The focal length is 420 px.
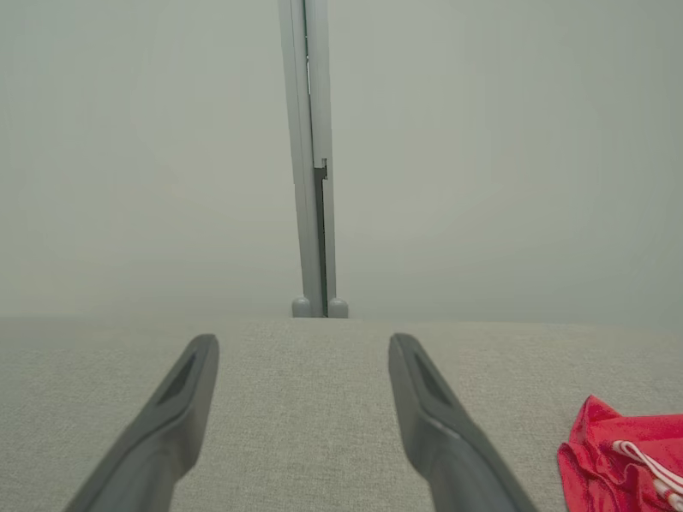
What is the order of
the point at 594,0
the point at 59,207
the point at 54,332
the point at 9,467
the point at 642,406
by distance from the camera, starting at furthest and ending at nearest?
1. the point at 59,207
2. the point at 594,0
3. the point at 54,332
4. the point at 642,406
5. the point at 9,467

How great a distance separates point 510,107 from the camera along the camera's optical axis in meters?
0.693

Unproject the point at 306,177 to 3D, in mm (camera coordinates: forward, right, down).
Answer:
(763, -65, -137)

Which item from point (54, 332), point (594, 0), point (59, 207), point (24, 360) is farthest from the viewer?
point (59, 207)

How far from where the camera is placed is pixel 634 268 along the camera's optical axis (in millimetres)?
761

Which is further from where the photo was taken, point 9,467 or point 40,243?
point 40,243

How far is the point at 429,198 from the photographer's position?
2.467ft

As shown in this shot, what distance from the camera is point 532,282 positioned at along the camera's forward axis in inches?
30.99

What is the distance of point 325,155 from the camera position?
2.442ft

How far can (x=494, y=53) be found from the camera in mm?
670

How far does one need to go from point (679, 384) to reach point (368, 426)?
0.273 m

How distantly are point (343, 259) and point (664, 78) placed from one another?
1.771ft

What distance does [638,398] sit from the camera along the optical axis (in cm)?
35.1

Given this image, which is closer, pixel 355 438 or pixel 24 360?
pixel 355 438

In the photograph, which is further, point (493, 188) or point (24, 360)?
point (493, 188)

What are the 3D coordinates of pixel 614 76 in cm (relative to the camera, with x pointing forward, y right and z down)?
(66.7, 38.5, -25.3)

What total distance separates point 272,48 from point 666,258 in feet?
2.379

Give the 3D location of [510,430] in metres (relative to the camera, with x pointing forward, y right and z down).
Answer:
(0.311, 0.123, 0.128)

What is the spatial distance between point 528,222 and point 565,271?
116 millimetres

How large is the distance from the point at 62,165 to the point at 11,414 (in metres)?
0.611

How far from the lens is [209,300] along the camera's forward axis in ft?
2.832

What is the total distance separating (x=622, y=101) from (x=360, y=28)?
1.300 ft

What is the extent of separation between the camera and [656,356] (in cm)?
42.0
